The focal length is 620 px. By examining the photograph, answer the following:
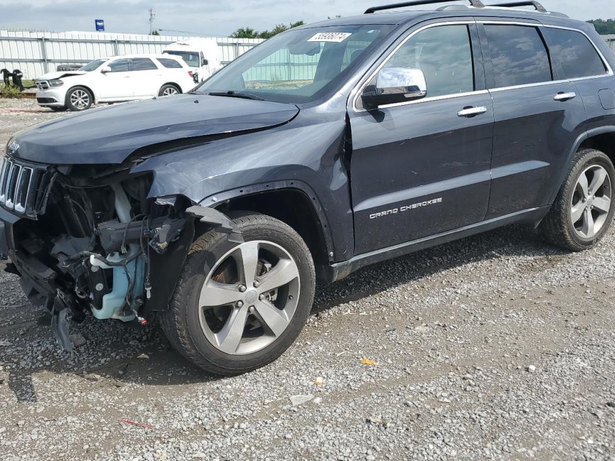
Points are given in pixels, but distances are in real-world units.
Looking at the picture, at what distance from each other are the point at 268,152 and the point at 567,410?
1947mm

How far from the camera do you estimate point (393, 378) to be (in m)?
3.34

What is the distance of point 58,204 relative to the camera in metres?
3.39

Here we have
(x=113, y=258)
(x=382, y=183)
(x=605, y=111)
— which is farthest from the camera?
(x=605, y=111)

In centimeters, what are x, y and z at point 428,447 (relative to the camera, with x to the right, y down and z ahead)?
(53, 95, 276)

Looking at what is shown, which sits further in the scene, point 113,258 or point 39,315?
point 39,315

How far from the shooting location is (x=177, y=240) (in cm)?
301

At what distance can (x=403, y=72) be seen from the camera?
3519mm

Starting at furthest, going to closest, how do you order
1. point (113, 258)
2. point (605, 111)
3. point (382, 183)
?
point (605, 111) > point (382, 183) > point (113, 258)

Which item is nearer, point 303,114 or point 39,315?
point 303,114

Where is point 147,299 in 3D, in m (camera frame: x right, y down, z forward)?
(-0.79, 0.34, 3.10)

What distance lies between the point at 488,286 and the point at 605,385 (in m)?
1.44

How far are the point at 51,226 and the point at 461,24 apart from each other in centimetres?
293

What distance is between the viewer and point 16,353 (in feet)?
12.0

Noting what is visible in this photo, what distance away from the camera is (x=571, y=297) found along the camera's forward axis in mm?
4333

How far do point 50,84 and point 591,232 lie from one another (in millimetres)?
15904

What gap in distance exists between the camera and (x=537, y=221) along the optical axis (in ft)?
16.0

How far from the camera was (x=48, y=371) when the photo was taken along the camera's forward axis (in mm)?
3451

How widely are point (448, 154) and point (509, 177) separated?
0.66m

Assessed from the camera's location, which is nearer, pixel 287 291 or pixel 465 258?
pixel 287 291

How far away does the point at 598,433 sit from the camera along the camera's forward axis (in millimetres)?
2812

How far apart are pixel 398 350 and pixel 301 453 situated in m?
1.08

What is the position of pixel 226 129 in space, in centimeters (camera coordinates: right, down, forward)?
(-42, -53, 323)
